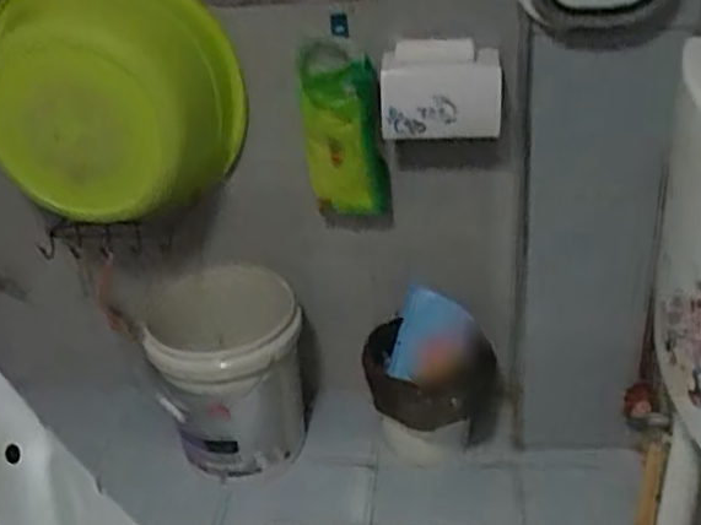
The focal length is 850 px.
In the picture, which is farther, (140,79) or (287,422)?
(287,422)

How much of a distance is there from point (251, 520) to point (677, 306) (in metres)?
1.070

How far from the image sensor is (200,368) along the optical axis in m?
1.718

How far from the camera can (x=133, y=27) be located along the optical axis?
151.2 cm

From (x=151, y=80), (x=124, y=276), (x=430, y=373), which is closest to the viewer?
(x=151, y=80)

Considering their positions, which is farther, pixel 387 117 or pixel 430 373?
pixel 430 373

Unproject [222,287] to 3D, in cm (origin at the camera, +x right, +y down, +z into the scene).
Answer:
(-28.4, 5.6, 188.7)

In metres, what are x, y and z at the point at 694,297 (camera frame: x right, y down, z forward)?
(0.414, 0.042, 1.019)

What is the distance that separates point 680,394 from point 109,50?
1.091 metres

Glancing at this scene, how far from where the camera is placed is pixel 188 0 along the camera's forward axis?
1.582 meters

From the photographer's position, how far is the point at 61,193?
4.902 ft

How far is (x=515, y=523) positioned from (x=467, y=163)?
29.98 inches

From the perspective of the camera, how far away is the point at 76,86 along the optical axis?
1494 millimetres

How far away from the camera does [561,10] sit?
4.439ft

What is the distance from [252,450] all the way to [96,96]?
79.5 cm

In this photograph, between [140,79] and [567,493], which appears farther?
[567,493]

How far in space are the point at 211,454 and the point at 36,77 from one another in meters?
0.828

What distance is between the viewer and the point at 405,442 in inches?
74.80

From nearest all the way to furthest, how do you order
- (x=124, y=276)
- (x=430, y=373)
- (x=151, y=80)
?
(x=151, y=80)
(x=124, y=276)
(x=430, y=373)

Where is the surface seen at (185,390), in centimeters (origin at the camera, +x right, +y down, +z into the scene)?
(-33.7, 26.3, 173.9)

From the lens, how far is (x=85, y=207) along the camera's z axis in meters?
1.492

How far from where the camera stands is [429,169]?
1.923m

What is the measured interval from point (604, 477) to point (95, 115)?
130.3 cm
